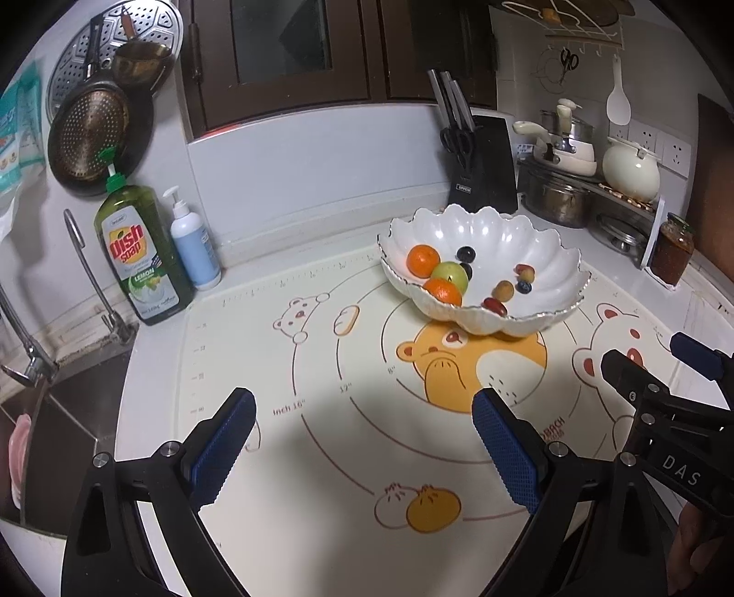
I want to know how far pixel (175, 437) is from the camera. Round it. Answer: That's 23 centimetres.
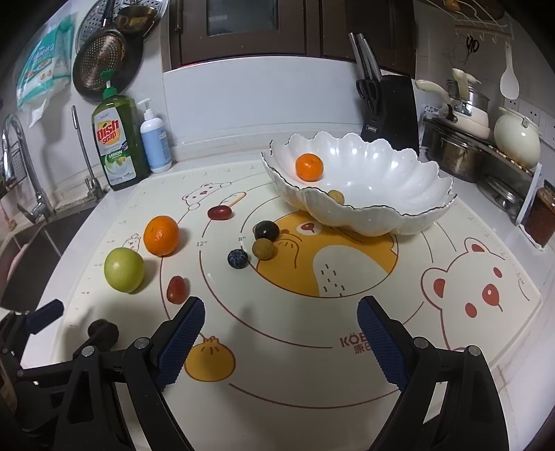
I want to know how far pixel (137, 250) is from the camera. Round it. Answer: That's 24 centimetres.
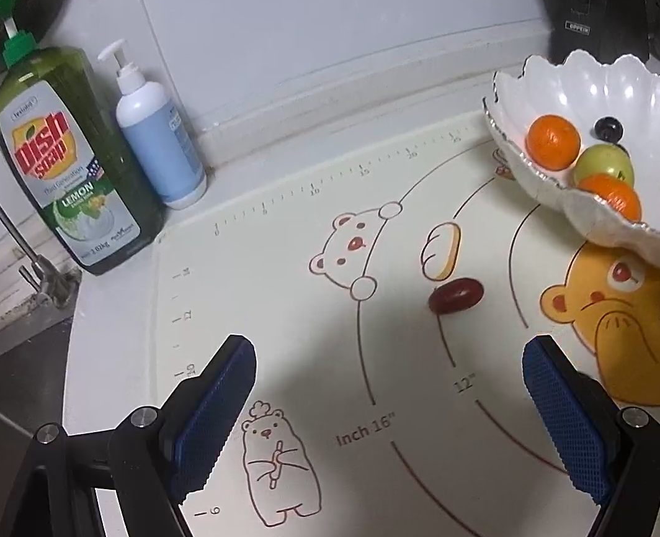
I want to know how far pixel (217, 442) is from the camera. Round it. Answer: That's 9 centimetres.
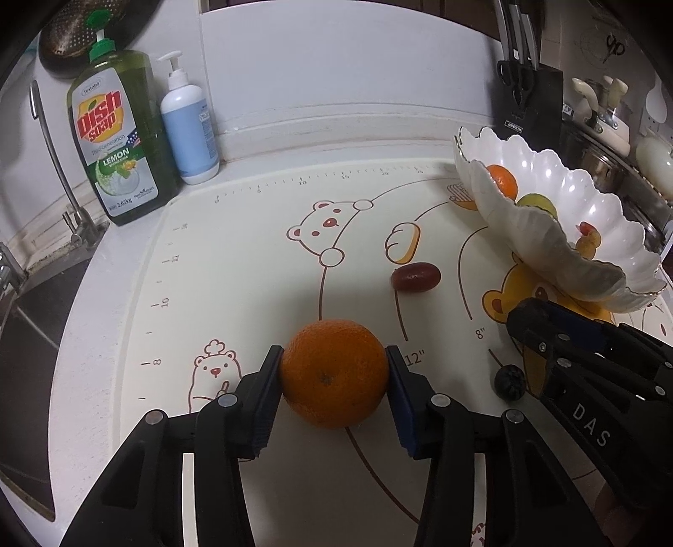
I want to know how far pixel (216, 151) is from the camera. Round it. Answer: That's 29 centimetres.
